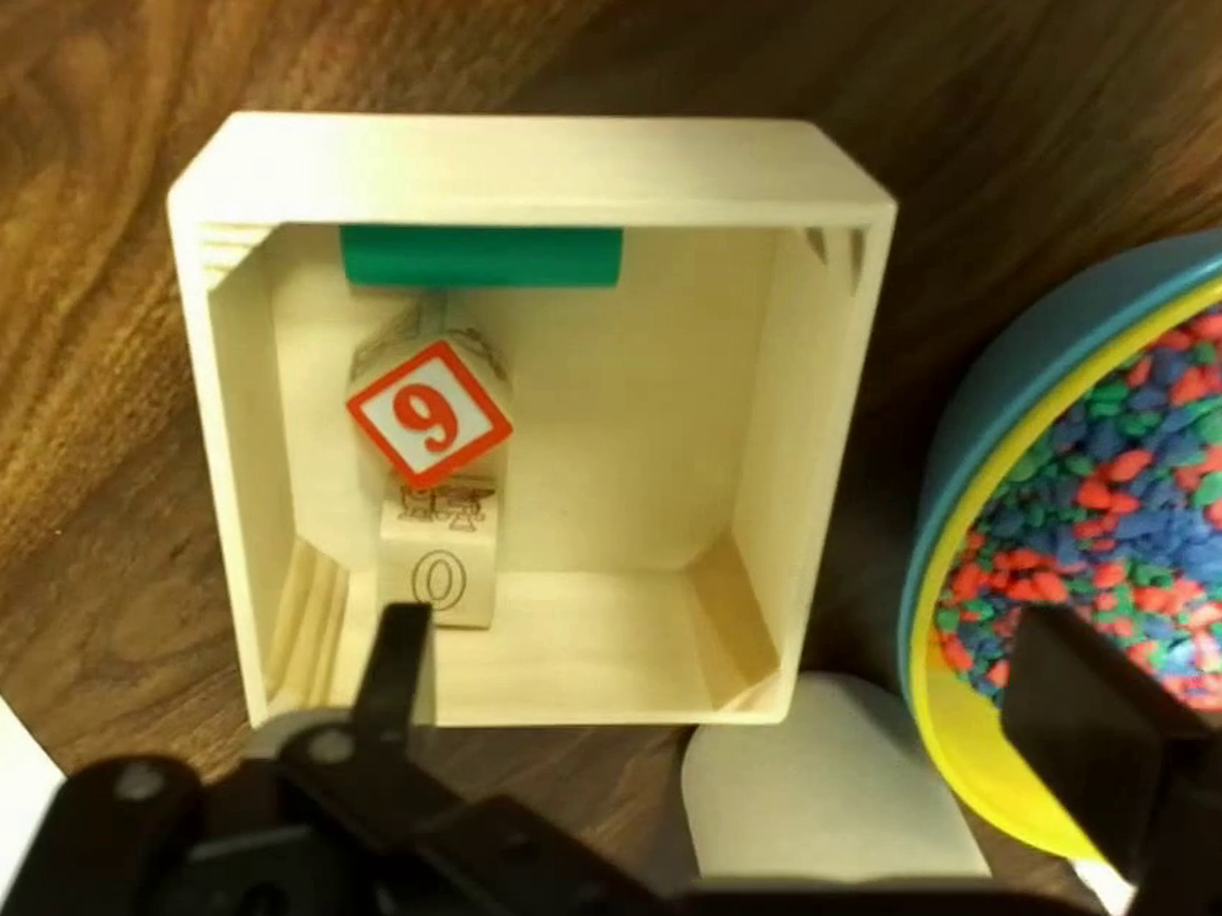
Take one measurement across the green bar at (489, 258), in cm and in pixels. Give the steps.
Real size ≈ 6.1 cm
Edges: (342, 257), (620, 260)
Size in the image = √((620 - 342)² + (260 - 257)²) = 278 px
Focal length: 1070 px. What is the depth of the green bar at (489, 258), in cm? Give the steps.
Depth = focal length × real size / size in the image = 1070 × 6.1 / 278 = 23.5 cm
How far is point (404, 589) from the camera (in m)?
0.279
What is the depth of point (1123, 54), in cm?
24.3
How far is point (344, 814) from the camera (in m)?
0.104
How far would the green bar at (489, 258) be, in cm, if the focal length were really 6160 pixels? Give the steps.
Depth = focal length × real size / size in the image = 6160 × 6.1 / 278 = 135.2 cm
